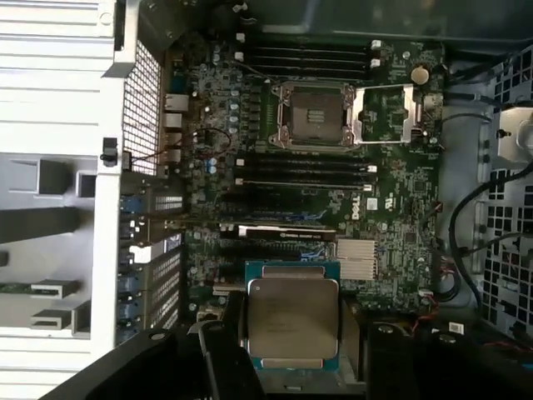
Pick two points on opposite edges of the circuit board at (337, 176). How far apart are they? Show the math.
Actual size ~ 28.7 cm
Edge pixels: (185, 180), (437, 175)
Apparent size = sqrt((437 - 185)**2 + (180 - 175)**2) = 252 px
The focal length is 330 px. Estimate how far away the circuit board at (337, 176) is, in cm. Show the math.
Distance from the camera = focal length * actual size / apparent size = 330 * 28.7 / 252 = 37.6 cm
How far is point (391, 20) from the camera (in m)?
0.337
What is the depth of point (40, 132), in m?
0.391
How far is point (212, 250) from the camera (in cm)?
37.3
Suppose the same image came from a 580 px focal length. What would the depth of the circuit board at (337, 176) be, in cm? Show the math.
Distance from the camera = focal length * actual size / apparent size = 580 * 28.7 / 252 = 66.1 cm
